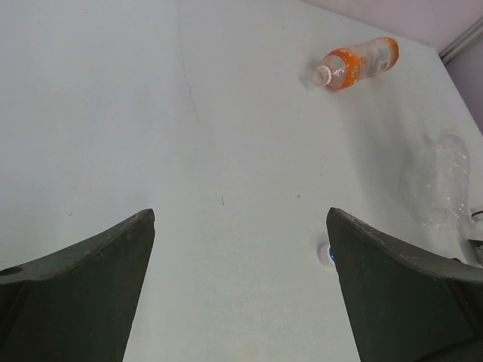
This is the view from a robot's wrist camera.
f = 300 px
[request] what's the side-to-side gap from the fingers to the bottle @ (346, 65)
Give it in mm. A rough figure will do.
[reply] 165 mm to the right
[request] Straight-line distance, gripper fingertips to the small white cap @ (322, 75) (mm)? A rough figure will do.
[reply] roughly 390 mm
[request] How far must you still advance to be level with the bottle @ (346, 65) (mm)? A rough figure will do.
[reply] roughly 358 mm
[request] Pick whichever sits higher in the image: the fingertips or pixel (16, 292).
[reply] the fingertips
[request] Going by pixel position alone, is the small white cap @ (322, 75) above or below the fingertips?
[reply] above
